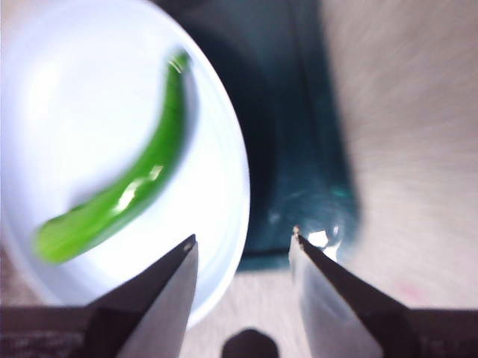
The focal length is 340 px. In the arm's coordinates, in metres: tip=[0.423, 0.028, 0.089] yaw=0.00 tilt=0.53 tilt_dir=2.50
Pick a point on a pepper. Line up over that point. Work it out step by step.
Pepper: at (127, 190)
Spot straight below the gripper: (295, 227)
Error right in the picture ≈ -0.090 m
Error up in the picture ≈ 0.017 m
Picture right, in the arm's axes = (cos(yaw), sin(yaw)) = (cos(0.00), sin(0.00)) = (1.000, 0.000)
Picture up, in the arm's axes = (-sin(yaw), cos(yaw)) = (0.000, 1.000)
Move = error right × picture right + error up × picture up = -0.090 × (1.000, 0.000) + 0.017 × (0.000, 1.000) = (-0.090, 0.017) m
Target = tip + move = (0.423, 0.028) + (-0.090, 0.017) = (0.333, 0.045) m
Length of the move = √((-0.090)² + 0.017²) = 0.092 m
Lined up before moving (within 0.02 m)? 0.092 ≥ 0.02, so no
